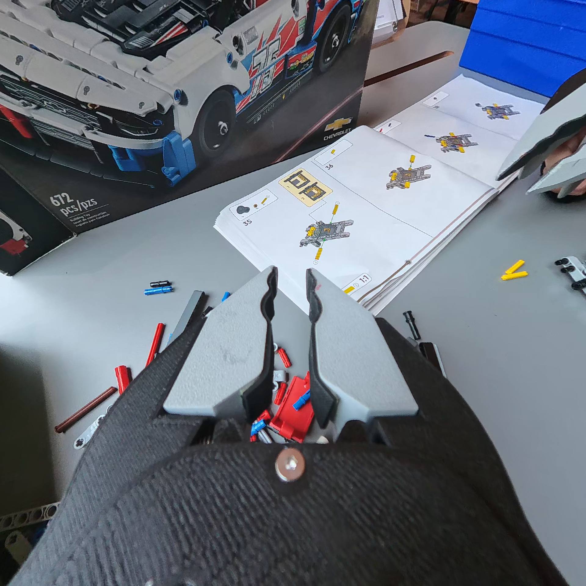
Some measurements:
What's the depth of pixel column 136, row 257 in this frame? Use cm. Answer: About 25.1cm.
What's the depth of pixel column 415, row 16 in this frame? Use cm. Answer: About 249.7cm.
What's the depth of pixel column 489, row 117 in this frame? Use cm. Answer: About 37.3cm.
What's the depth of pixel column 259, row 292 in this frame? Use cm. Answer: About 10.8cm.
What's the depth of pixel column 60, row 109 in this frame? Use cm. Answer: About 19.5cm.
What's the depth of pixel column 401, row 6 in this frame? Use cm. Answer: About 39.0cm.
